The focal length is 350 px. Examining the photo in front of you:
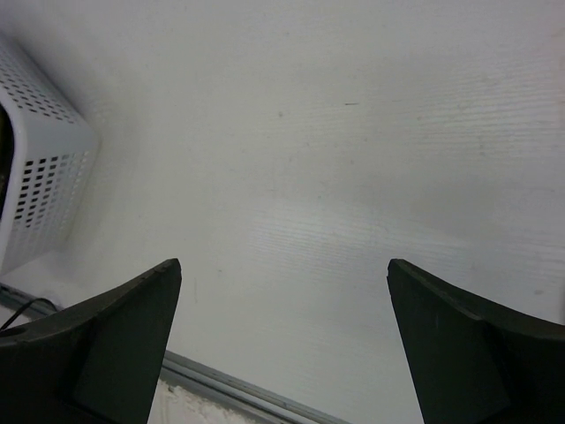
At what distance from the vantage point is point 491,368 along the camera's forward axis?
75mm

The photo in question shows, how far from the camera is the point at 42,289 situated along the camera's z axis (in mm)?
554

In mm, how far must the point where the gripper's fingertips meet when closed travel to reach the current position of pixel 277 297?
181

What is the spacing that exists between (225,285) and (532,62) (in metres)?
0.304

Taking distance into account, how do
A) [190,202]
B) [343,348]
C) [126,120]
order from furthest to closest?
[126,120]
[190,202]
[343,348]

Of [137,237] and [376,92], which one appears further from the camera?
[137,237]

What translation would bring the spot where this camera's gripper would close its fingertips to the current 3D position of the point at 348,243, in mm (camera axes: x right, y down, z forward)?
(51, 0, 131)

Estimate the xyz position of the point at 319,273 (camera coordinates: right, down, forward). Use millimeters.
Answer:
(28, 50, 296)

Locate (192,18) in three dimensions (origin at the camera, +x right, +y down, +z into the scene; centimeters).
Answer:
(-9.1, -18.8, 33.2)

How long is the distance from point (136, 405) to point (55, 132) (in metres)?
0.350

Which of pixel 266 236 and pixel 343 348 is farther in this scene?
pixel 266 236

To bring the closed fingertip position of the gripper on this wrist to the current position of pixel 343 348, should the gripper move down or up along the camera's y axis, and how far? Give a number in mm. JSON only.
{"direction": "down", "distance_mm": 90}

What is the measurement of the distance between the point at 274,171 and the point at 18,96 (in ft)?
0.881

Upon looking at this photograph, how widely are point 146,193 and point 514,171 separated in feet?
1.155

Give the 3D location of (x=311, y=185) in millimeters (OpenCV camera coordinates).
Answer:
(20, -24, 290)

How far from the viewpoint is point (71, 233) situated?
486 mm

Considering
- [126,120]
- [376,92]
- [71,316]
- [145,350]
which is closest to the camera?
[71,316]

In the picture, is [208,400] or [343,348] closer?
[343,348]

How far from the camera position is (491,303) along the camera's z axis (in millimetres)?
94

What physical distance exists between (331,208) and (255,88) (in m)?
0.126

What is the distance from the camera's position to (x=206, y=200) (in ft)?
1.153

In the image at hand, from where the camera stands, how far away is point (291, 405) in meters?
0.330

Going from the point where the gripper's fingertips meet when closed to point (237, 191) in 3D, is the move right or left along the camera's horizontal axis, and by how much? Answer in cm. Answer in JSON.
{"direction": "left", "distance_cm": 4.5}

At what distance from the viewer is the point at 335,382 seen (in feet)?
0.993

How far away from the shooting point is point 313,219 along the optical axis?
0.959 feet

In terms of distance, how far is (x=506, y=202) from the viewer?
0.221m

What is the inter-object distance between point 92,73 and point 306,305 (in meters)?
0.375
